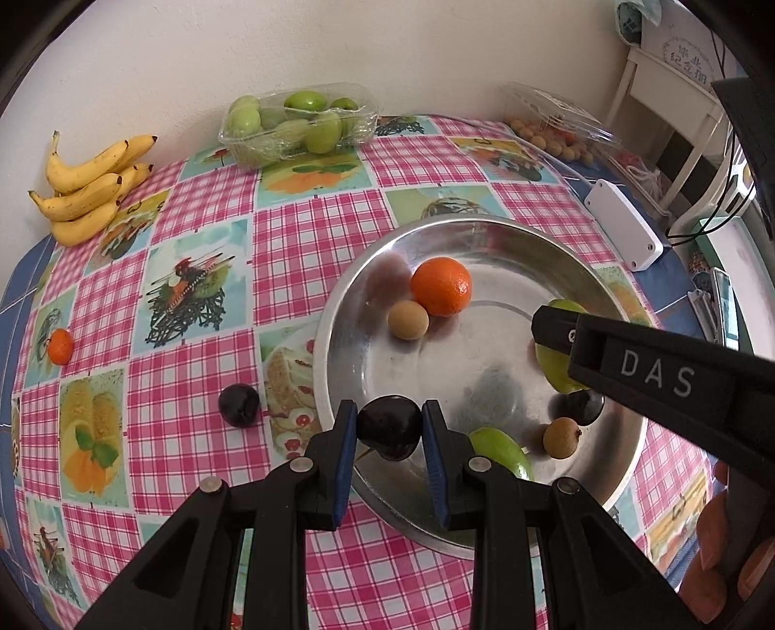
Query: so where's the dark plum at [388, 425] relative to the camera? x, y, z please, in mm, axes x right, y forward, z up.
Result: 1, 112, -36
